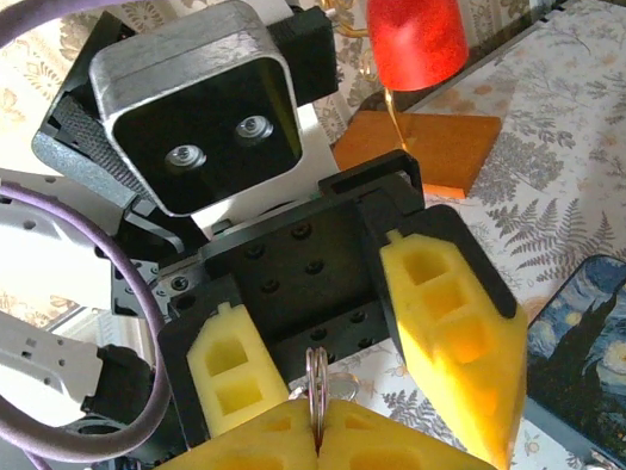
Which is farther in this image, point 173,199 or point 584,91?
point 584,91

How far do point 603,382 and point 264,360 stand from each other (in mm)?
282

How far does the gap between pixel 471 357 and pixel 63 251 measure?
0.681 feet

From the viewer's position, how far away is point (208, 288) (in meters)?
0.14

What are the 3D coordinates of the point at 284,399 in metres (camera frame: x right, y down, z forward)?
(-0.007, 0.042, 0.117)

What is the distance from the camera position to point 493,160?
56.2cm

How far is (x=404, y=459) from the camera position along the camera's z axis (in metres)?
0.07

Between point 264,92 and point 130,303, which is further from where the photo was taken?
point 130,303

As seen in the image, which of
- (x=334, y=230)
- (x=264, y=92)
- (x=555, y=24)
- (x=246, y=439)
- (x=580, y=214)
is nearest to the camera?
(x=246, y=439)

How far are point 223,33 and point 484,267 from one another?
0.09 meters

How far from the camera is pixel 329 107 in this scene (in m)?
0.72

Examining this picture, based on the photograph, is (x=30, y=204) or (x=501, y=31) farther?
(x=501, y=31)

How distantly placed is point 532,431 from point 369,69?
0.54 metres

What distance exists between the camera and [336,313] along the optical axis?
171 mm

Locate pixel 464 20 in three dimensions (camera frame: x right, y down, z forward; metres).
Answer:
(0.233, -0.329, 0.720)

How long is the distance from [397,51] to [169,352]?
35.2 centimetres

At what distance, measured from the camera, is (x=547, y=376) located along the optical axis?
0.32m

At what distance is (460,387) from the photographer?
0.11m

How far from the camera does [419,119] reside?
0.64 m

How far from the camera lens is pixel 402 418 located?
42.0 centimetres

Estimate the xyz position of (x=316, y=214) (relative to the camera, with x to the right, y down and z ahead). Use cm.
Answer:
(0.1, -0.7, 14.8)

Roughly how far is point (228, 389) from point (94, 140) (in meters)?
0.12

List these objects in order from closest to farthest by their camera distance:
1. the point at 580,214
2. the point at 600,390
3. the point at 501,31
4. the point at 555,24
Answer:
the point at 600,390, the point at 580,214, the point at 555,24, the point at 501,31
